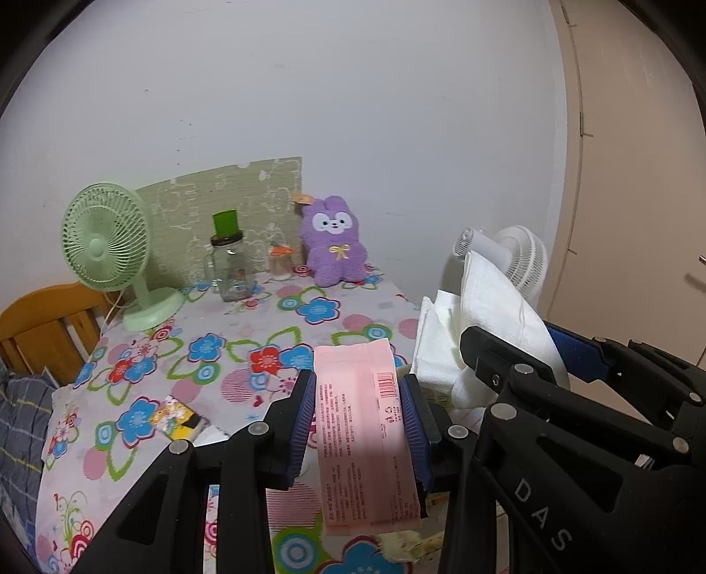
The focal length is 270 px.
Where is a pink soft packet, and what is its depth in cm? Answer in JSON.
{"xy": [369, 487], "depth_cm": 8.7}
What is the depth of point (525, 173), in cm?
77.7
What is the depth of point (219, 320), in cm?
48.6
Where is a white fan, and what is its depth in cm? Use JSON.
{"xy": [516, 250], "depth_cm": 66.6}
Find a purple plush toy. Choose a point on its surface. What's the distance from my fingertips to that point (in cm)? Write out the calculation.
Where the fingertips would meet: pixel (355, 379), depth ≈ 13.1 cm
Purple plush toy: pixel (329, 226), depth ≈ 58.5 cm
Ahead = object depth - fingertip depth = 58.5 - 13.1 = 45.4 cm
Right of the fingertips ≈ -5.8 cm
Down from the fingertips ≈ -21.8 cm
Distance = √(ahead² + right² + down²) = √(45.4² + (-5.8)² + (-21.8)²) = 50.7 cm
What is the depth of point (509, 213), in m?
0.84
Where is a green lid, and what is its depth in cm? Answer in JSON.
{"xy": [226, 220], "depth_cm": 47.5}
